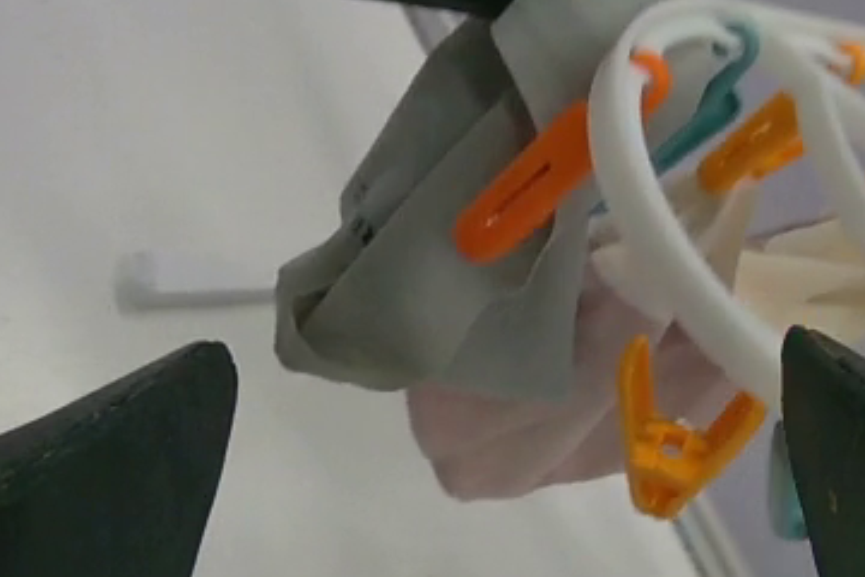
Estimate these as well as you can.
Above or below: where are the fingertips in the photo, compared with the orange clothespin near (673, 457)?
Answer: above
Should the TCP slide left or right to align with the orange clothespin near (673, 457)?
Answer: right
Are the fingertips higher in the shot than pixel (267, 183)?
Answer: no
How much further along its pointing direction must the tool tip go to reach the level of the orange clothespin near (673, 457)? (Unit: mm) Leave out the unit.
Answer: 22
